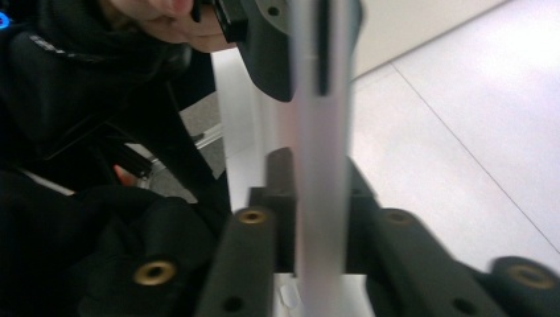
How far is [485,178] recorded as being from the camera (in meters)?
0.195

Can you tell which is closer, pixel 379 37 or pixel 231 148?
pixel 379 37

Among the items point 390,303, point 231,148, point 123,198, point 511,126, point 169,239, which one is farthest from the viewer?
point 123,198

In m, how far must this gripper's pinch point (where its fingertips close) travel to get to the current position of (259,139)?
0.206

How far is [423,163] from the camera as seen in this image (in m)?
0.220

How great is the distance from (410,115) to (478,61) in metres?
0.075

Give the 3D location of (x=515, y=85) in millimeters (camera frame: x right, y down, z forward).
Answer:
(182, -56, 219)

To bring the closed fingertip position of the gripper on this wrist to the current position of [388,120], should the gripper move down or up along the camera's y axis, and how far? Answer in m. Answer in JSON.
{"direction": "up", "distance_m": 0.039}

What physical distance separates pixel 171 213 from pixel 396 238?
0.937 ft

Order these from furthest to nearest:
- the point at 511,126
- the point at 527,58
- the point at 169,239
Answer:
1. the point at 169,239
2. the point at 527,58
3. the point at 511,126

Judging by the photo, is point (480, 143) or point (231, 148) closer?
point (480, 143)

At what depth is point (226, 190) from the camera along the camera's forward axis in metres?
0.390

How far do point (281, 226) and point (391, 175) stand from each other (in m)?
0.172

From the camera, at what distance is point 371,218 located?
0.254 feet

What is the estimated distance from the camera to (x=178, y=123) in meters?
0.442

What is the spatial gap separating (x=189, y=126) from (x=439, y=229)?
156.8cm

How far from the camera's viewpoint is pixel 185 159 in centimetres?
48.1

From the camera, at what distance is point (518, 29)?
24.3 cm

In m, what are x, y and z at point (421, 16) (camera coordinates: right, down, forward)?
(0.144, -0.143, 0.287)

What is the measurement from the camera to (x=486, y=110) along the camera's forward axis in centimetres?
21.9

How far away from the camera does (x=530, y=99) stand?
209 millimetres

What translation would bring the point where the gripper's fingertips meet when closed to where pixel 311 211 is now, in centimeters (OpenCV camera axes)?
(0.0, 0.9, -3.0)

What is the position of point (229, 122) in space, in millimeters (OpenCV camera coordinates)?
(-62, -44, 353)

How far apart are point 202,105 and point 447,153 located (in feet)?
5.232

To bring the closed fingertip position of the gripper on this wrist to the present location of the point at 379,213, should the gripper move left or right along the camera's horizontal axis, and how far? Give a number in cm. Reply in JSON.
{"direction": "right", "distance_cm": 1.8}

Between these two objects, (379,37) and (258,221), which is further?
(379,37)

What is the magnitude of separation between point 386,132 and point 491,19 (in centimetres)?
14.7
